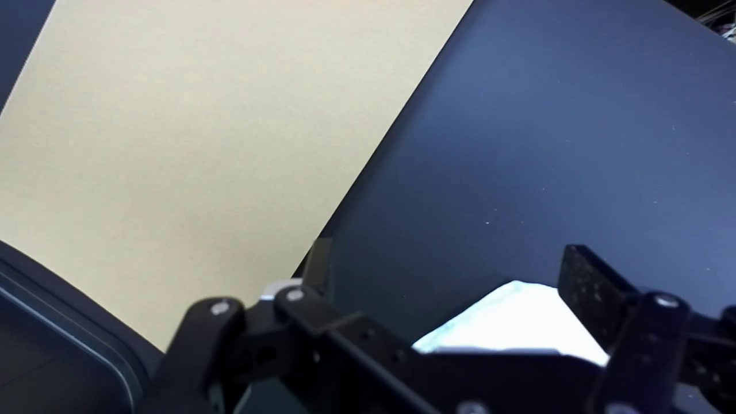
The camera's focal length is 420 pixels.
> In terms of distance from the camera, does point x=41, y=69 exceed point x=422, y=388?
yes
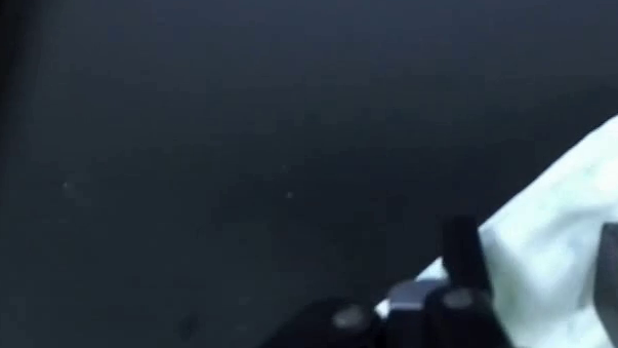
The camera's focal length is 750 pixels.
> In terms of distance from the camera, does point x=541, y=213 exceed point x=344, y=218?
no
